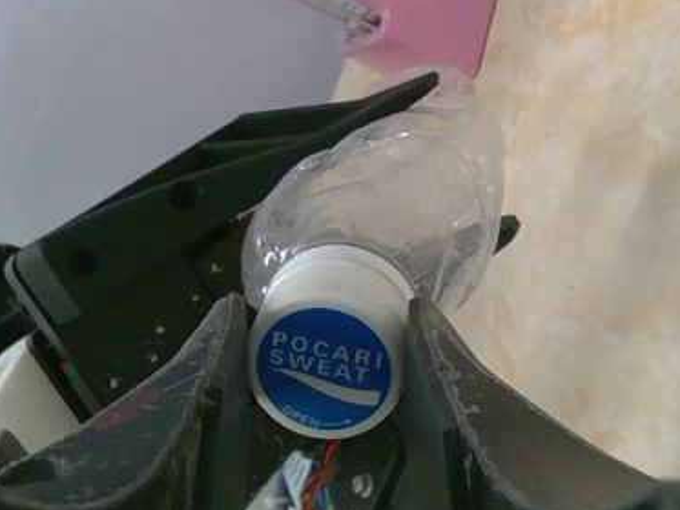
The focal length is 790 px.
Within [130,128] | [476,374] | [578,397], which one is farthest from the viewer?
[130,128]

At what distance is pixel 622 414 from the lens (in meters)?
0.317

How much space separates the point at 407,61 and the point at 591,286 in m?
0.210

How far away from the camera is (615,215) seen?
1.136 feet

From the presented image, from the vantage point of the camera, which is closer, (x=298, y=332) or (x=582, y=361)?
(x=298, y=332)

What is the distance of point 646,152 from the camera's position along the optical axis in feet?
1.103

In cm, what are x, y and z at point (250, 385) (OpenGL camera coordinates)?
(-1.2, -1.7, -10.4)

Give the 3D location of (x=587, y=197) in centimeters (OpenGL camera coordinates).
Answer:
(11.6, 2.7, -36.5)

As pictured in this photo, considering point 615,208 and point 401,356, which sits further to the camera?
point 615,208

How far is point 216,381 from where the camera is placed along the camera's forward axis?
0.102m

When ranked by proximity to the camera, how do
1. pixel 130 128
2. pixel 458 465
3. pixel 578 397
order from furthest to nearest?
pixel 130 128 → pixel 578 397 → pixel 458 465

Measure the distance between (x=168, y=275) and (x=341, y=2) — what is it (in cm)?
29.7

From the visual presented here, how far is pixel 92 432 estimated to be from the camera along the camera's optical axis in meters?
0.087

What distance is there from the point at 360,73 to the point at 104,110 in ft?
0.794

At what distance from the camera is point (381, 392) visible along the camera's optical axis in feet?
0.453

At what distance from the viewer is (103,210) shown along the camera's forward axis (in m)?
0.206

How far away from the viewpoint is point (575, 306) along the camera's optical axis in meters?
0.357

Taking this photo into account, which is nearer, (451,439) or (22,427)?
(451,439)

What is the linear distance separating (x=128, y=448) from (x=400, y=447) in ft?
1.249

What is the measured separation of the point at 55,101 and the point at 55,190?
0.084 meters

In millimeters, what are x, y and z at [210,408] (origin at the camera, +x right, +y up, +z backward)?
(-15, -18, -96)

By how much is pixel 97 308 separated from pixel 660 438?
8.27 inches

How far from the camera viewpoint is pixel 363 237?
0.171 meters
